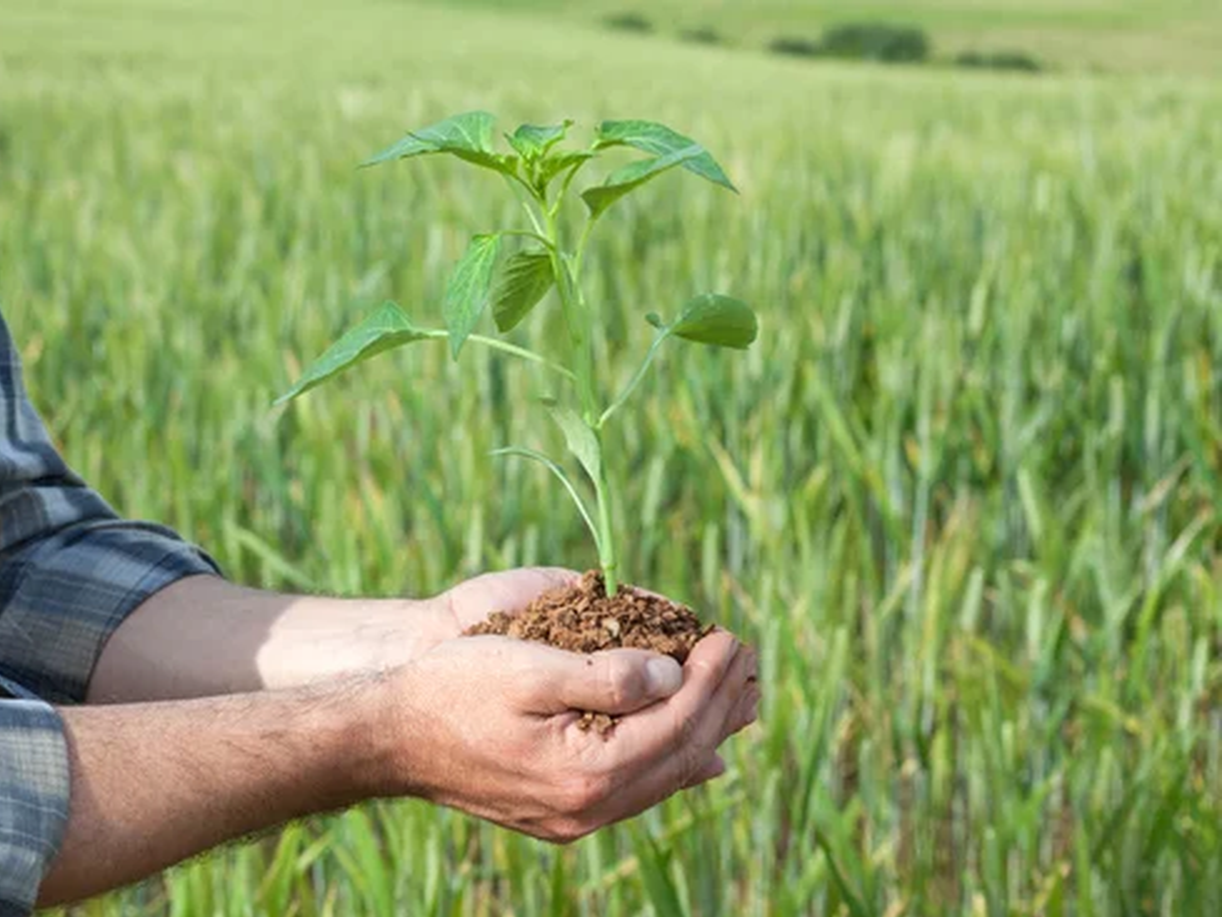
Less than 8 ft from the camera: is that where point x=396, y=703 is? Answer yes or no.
Yes.
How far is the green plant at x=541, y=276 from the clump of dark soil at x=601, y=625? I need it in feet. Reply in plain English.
The clump of dark soil at x=601, y=625 lies at a distance from the green plant at x=541, y=276 of about 0.5 ft.
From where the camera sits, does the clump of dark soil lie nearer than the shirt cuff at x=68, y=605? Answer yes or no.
Yes.
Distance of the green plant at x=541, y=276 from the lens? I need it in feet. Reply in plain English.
The depth of the green plant at x=541, y=276 is 4.4 ft.
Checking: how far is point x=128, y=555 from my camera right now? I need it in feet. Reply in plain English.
Point x=128, y=555 is at a depth of 5.1 ft.
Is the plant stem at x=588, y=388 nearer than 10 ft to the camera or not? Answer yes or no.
Yes.
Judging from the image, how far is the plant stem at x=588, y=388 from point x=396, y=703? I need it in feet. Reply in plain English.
The segment joining the plant stem at x=588, y=388 and point x=396, y=703 has a length of 0.6 ft.
